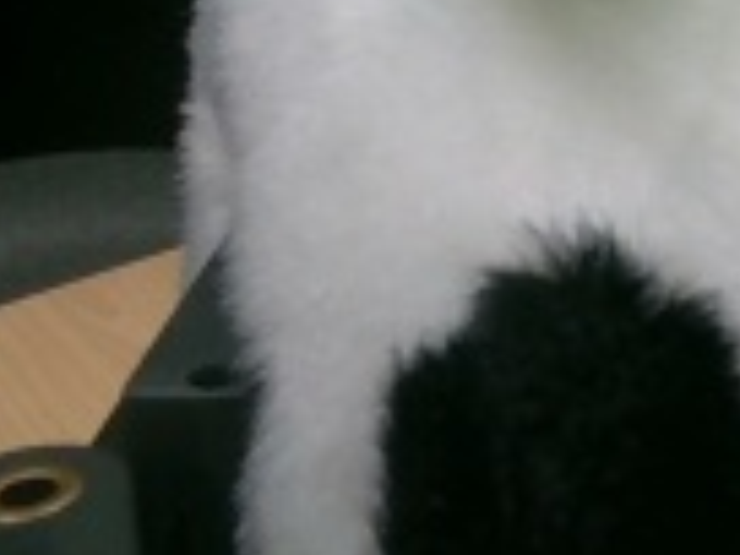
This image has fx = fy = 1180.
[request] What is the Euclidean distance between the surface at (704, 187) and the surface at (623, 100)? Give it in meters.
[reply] 0.007 meters
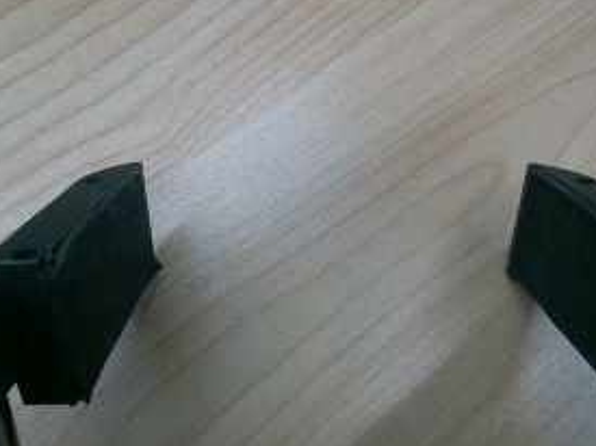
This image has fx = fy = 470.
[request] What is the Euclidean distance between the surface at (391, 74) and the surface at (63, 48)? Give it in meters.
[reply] 0.088 meters
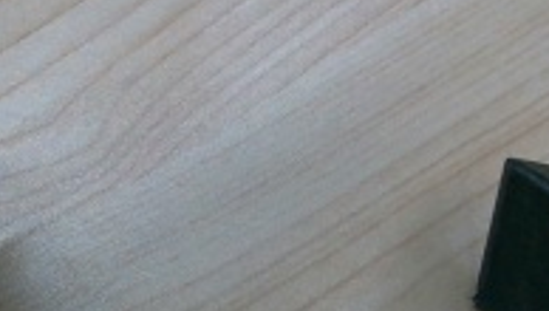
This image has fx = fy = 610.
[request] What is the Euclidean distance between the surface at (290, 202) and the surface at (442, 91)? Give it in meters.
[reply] 0.038 meters
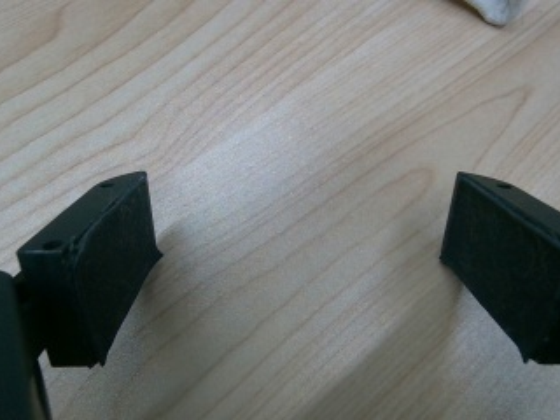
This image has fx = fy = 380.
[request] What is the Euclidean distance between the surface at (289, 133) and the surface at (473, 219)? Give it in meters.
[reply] 0.059 meters
